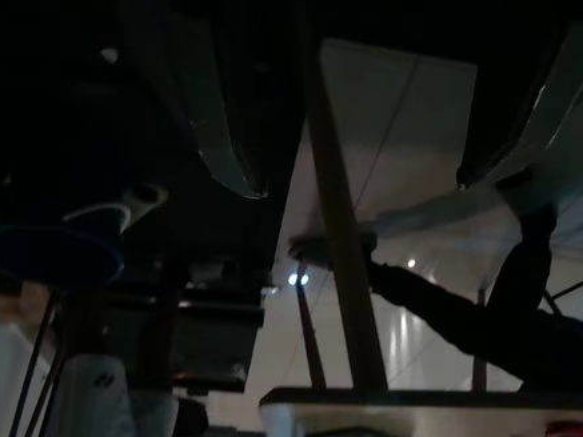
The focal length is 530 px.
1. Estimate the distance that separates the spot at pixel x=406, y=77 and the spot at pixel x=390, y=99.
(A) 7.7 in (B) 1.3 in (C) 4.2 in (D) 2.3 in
(D) 2.3 in
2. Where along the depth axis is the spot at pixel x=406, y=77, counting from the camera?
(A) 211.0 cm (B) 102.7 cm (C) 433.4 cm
(B) 102.7 cm
